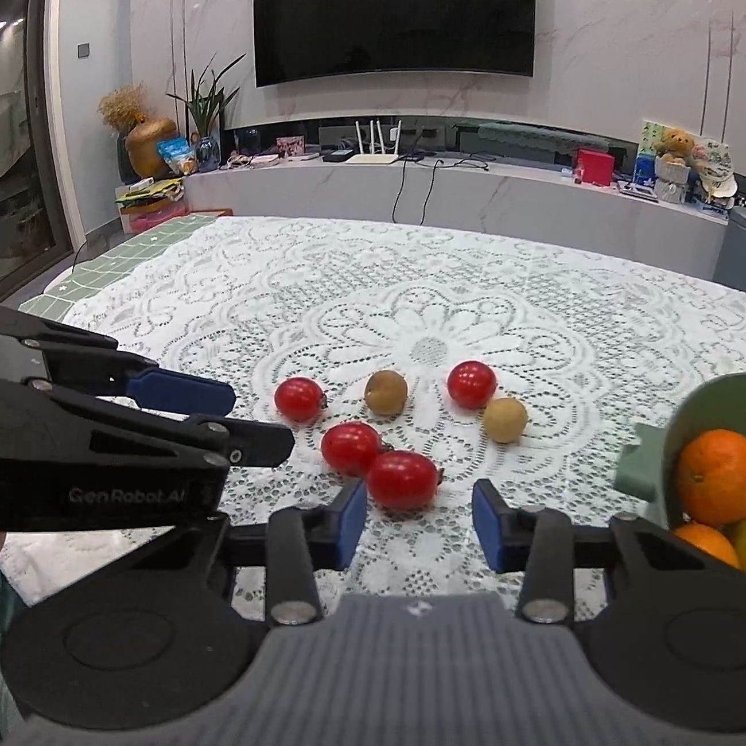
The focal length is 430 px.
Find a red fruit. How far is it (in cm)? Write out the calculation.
Pixel: (403, 480)
Opposite edges: (404, 451), (404, 509)
Apparent span = 509 − 451 = 58 px
True span ≈ 2.8 cm
Depth = focal length × true span / apparent span = 430 × 2.8 / 58 = 20.8 cm
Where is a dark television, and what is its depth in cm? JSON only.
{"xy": [300, 37], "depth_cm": 132.9}
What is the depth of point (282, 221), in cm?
60.1
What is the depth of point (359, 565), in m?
0.187
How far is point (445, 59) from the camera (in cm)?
129.3
